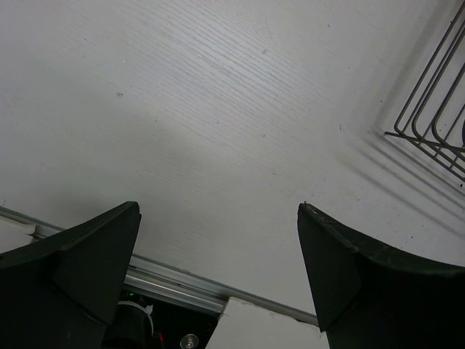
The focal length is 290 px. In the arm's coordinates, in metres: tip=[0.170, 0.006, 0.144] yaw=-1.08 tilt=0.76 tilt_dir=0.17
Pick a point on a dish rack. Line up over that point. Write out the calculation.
Dish rack: pixel (430, 121)
Spot straight below the gripper: (182, 171)
Offset right in the image ≈ 0.297 m
Offset up in the image ≈ 0.049 m
Image right, in the arm's axes = (cos(yaw), sin(yaw)) = (cos(-1.08), sin(-1.08)) = (0.471, -0.882)
Image up, in the arm's axes = (-sin(yaw), cos(yaw)) = (0.882, 0.471)
Move = offset right × image right + offset up × image up = 0.297 × (0.471, -0.882) + 0.049 × (0.882, 0.471) = (0.183, -0.239) m
Goal = tip + move = (0.170, 0.006) + (0.183, -0.239) = (0.353, -0.233) m
Distance to move = √(0.183² + (-0.239)²) = 0.301 m
Already lined up (within 0.02 m)? 0.301 ≥ 0.02, so no
